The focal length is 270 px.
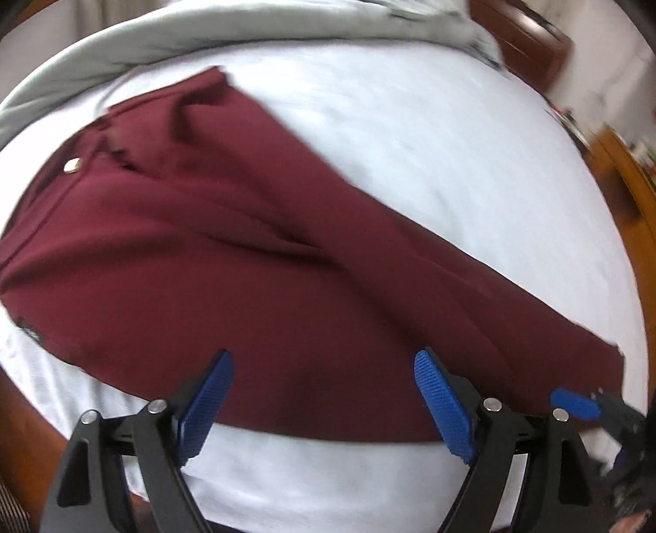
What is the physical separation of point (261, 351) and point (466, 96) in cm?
75.1

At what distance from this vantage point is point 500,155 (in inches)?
16.36

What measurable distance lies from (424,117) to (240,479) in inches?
21.12

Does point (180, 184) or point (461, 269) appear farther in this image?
point (461, 269)

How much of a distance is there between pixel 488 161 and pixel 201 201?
45.5 cm

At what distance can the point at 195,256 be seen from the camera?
174 mm

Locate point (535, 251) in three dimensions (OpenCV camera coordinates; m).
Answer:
(0.307, -0.025, 0.310)

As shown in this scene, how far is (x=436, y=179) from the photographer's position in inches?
12.42

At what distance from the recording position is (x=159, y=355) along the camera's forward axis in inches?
5.60

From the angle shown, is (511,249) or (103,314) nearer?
(103,314)

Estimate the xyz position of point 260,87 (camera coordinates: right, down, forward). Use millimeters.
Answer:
(-101, -273, 331)

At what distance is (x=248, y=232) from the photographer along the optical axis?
0.601ft

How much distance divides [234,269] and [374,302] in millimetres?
101

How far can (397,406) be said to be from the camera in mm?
164

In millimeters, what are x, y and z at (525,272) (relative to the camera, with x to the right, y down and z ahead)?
(262, 6, 285)

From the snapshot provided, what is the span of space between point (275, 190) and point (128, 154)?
0.153 m

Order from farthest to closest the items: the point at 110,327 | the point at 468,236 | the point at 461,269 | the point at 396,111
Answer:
the point at 396,111 → the point at 468,236 → the point at 461,269 → the point at 110,327

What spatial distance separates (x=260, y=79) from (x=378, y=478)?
514mm

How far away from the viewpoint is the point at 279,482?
0.132 meters

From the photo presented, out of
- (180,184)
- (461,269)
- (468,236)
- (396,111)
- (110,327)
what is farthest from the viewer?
(396,111)

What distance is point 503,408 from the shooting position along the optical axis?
64 mm

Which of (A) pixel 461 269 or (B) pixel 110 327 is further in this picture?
(A) pixel 461 269

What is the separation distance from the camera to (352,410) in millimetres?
158
